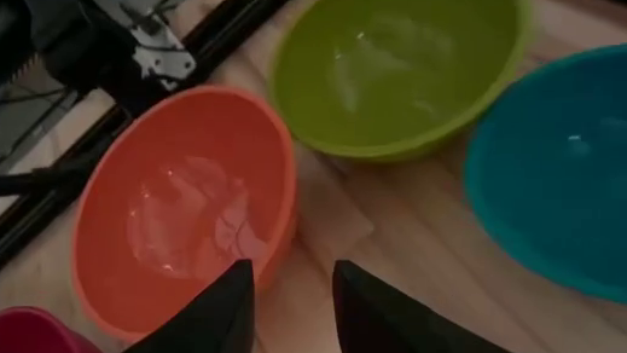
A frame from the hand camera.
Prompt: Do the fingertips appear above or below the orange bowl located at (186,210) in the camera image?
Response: In the camera image, the fingertips are below the orange bowl located at (186,210).

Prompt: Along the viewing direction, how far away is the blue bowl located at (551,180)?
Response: Its depth is about 25.9 cm.

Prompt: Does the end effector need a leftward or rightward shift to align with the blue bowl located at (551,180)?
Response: That's right.

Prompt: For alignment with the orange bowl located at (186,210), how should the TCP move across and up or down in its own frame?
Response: Move 8.2 cm to the left and 9.0 cm down.

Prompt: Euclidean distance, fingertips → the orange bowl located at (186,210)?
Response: Approximately 30.6 cm.

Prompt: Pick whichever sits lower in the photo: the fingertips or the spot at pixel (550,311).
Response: The spot at pixel (550,311) is lower in the photo.

